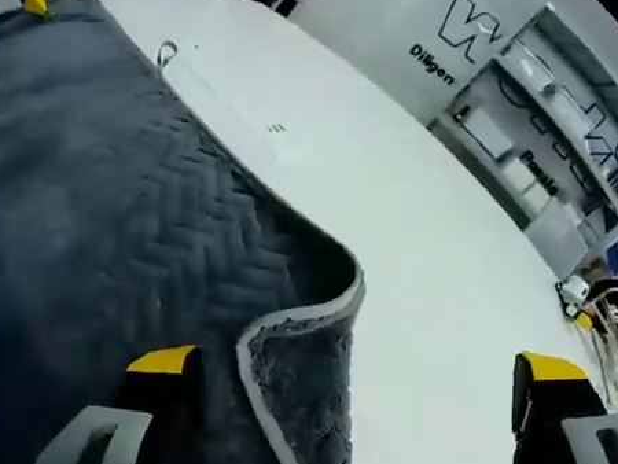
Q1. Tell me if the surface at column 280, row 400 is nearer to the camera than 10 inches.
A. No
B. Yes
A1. B. Yes

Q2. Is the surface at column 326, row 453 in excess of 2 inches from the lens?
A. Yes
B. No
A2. A. Yes

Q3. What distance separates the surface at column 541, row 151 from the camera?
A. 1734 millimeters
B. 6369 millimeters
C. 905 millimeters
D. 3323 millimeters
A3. A. 1734 millimeters

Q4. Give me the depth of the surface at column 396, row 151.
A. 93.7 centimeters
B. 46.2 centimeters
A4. B. 46.2 centimeters

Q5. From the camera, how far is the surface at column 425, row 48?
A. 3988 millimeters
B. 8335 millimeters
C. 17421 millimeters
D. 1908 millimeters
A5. D. 1908 millimeters

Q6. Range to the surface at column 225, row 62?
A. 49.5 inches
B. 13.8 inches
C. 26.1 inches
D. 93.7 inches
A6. B. 13.8 inches

